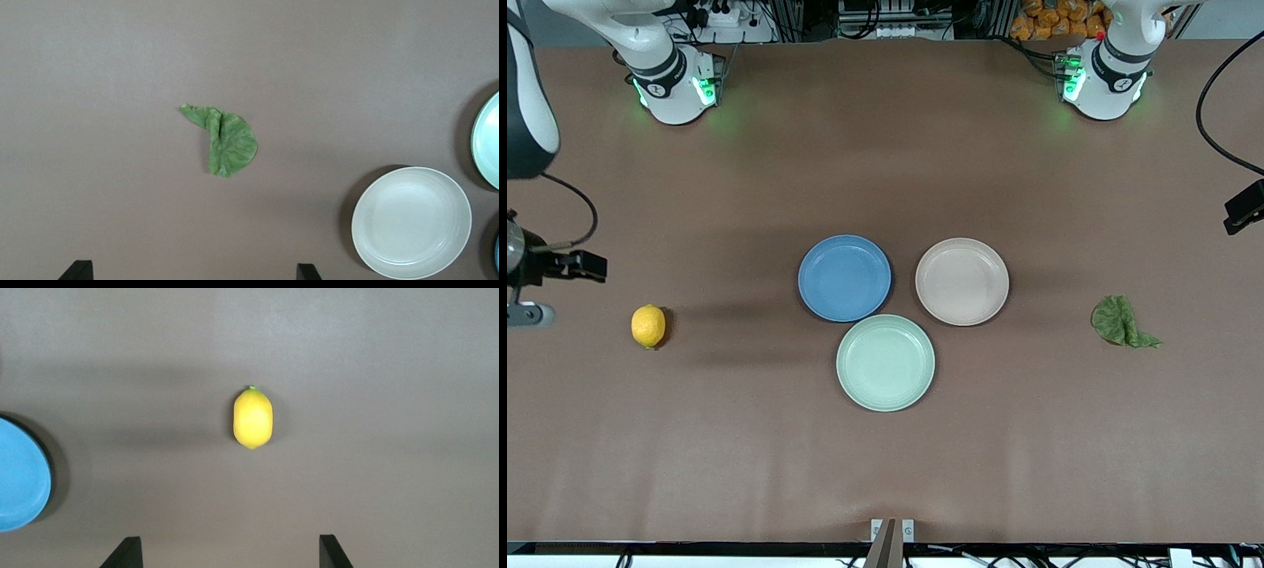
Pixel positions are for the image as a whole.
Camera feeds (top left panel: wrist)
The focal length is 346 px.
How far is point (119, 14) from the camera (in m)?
0.560
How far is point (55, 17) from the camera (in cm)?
56.4
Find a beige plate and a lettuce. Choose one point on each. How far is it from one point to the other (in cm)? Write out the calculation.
Beige plate: pixel (410, 222), depth ~ 59.1 cm
Lettuce: pixel (232, 145), depth ~ 58.1 cm
Difference across the image ~ 33.5 cm
Depth difference = 59.1 - 58.1 = 1.0 cm
Straight-line distance = sqrt(difference across the image**2 + depth difference**2) = sqrt(33.5**2 + 1.0**2) = 33.5 cm
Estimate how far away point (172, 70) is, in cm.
57.2
